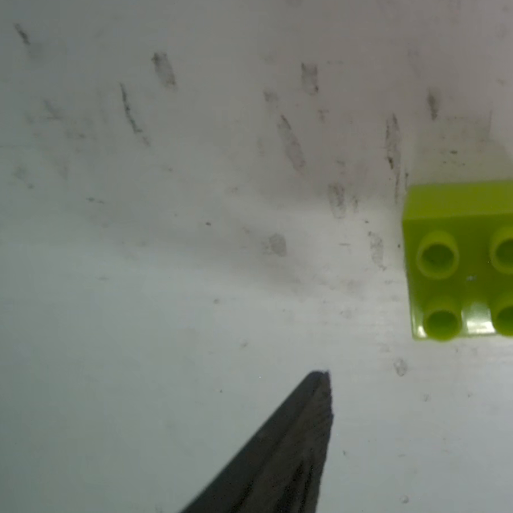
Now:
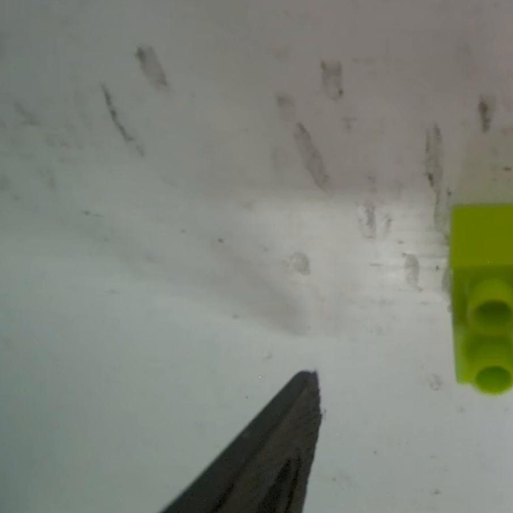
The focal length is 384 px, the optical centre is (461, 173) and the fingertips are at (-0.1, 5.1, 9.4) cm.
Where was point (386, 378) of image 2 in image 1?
[355, 363]
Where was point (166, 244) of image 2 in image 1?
[160, 227]
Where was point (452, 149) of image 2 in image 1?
[408, 136]
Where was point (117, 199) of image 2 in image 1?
[121, 185]
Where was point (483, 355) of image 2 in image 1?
[433, 302]
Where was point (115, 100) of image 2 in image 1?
[130, 97]
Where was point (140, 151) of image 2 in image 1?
[146, 141]
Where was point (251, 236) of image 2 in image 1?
[236, 219]
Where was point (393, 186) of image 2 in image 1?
[359, 169]
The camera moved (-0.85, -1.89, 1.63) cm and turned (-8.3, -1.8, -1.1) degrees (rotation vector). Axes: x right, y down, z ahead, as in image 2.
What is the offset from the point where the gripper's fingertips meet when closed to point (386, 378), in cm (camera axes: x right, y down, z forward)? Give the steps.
Same point in image 1: (355, 363)
Lens distortion: small
Without the rotation = (355, 363) rotated by (8.3, 1.8, 1.1) degrees = (371, 295)
Shift in y = 295 - 378 = -83 px
Pixels from centre = 295 - 173 = 122 px
Depth = (focal length × move down - pixels from centre × move ahead) / shift = (384 × (-1.89) - 122 × 1.63) / (-83) = (-725.76 - 198.86) / (-83) = -924.62 / (-83) = 11.1 cm
Right of the camera ≈ -2.2 cm
Down from the camera ≈ 5.5 cm
Offset = (right, down, depth) - fingertips = (-2.2, 5.5, 11.1) - (-0.1, 5.1, 9.4) = (-2.1, 0.4, 1.7) cm
Between the fingers? maybe
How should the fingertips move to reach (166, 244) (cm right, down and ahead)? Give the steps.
Same point in image 1: (160, 227)
Lens distortion: small
Without the rotation = (160, 227) rotated by (8.3, 1.8, 1.1) degrees = (181, 165)
Shift in y = 165 - 244 = -79 px
Pixels from centre = 165 - 173 = -8 px
Depth = (focal length × move down - pixels from centre × move ahead) / shift = (384 × (-1.89) - (-8) × 1.63) / (-79) = (-725.76 - (-13.04)) / (-79) = -712.72 / (-79) = 9.0 cm
Right of the camera = (x - centre x) × depth / focal length = (166 - 461) × 9.0 / 384 = -6.9 cm
Down from the camera = (y - centre y) × depth / focal length = (244 - 173) × 9.0 / 384 = 1.7 cm
Offset = (right, down, depth) - fingertips = (-6.9, 1.7, 9.0) - (-0.1, 5.1, 9.4) = (-6.8, -3.4, -0.4) cm
Between the fingers? no
